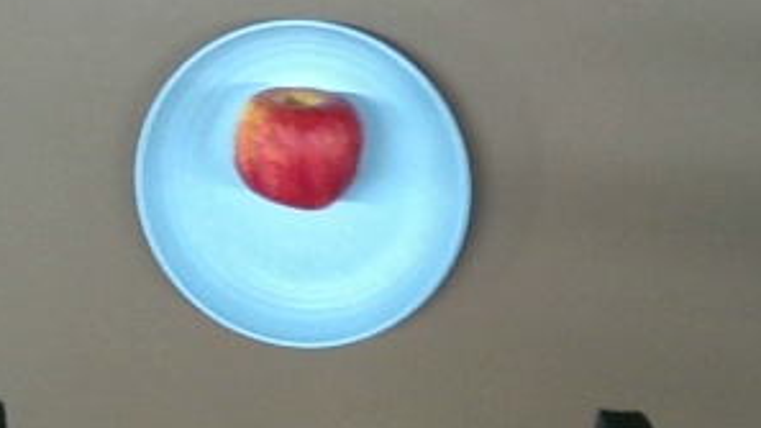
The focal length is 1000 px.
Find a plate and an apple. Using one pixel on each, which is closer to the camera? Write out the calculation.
Plate: at (331, 275), depth ≈ 61.3 cm
Apple: at (295, 131), depth ≈ 53.7 cm
Compare the depths: 53.7 < 61.3
Answer: apple
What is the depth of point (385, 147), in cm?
59.7
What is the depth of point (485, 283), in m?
0.613
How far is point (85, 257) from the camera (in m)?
0.642
